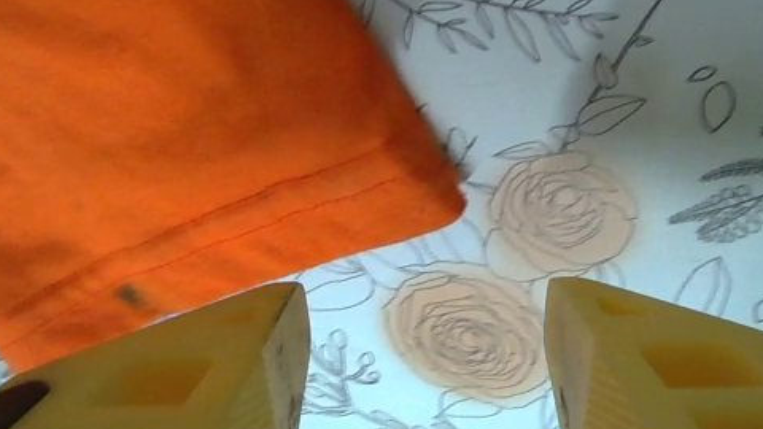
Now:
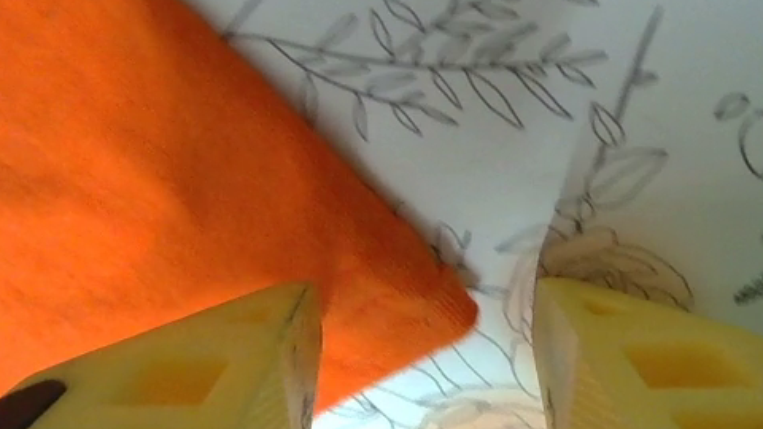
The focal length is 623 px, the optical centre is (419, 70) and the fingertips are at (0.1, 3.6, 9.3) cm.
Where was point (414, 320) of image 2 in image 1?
[413, 204]
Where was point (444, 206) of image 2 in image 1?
[460, 113]
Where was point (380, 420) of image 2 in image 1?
[364, 278]
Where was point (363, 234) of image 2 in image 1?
[387, 125]
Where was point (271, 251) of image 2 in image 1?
[305, 127]
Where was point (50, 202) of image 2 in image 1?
[113, 56]
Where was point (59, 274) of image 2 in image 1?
[108, 118]
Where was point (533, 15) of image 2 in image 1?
out of view
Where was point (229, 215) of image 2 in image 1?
[276, 92]
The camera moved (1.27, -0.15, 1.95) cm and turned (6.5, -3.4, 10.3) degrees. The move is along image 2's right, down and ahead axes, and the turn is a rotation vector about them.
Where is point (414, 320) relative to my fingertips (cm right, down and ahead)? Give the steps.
In image 1: (413, 204)
Lens distortion: small
Without the rotation = (413, 204) rotated by (-6.5, 3.4, -10.3) degrees = (482, 276)
Disparity in x = 482 - 414 = 68 px
Pixels from centre = 482 - 419 = 63 px
Depth = (focal length * move right - pixels from centre * move ahead) / disparity = (623 * 1.27 - 63 * 1.95) / 68 = (791.21 - 122.85) / 68 = 668.36 / 68 = 9.8 cm
Right of the camera = (x - centre x) * depth / focal length = (414 - 419) * 9.8 / 623 = -0.1 cm
Down from the camera = (y - centre y) * depth / focal length = (320 - 70) * 9.8 / 623 = 3.9 cm
Offset = (right, down, depth) - fingertips = (-0.1, 3.9, 9.8) - (0.1, 3.6, 9.3) = (-0.2, 0.3, 0.5) cm
Between the fingers? yes
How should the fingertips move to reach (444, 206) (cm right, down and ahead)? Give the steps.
In image 1: (460, 113)
Lens distortion: small
Without the rotation = (460, 113) rotated by (-6.5, 3.4, -10.3) degrees = (512, 173)
Disparity in x = 512 - 444 = 68 px
Pixels from centre = 512 - 419 = 93 px
Depth = (focal length * move right - pixels from centre * move ahead) / disparity = (623 * 1.27 - 93 * 1.95) / 68 = (791.21 - 181.35) / 68 = 609.86 / 68 = 9.0 cm
Right of the camera = (x - centre x) * depth / focal length = (444 - 419) * 9.0 / 623 = 0.4 cm
Down from the camera = (y - centre y) * depth / focal length = (206 - 70) * 9.0 / 623 = 2.0 cm
Offset = (right, down, depth) - fingertips = (0.4, 2.0, 9.0) - (0.1, 3.6, 9.3) = (0.3, -1.6, -0.3) cm
Between the fingers? maybe
